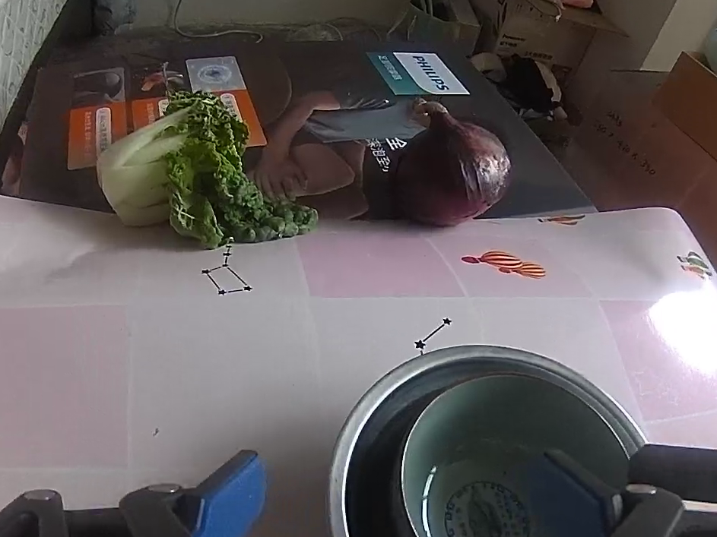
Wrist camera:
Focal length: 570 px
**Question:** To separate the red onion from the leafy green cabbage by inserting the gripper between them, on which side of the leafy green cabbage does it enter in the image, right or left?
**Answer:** right

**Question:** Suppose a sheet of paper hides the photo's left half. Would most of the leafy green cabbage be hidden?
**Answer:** yes

